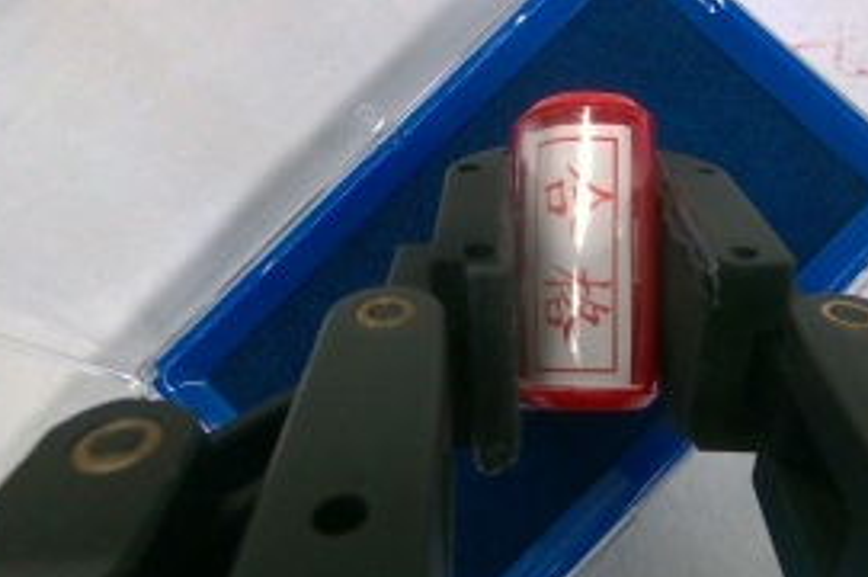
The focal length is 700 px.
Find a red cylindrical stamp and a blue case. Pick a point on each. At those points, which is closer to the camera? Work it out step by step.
Red cylindrical stamp: at (584, 171), depth ≈ 10.3 cm
Blue case: at (629, 30), depth ≈ 13.7 cm
Comparison: 10.3 < 13.7
Answer: red cylindrical stamp
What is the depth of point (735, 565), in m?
0.140
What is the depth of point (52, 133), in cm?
15.6
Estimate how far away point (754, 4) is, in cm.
15.1
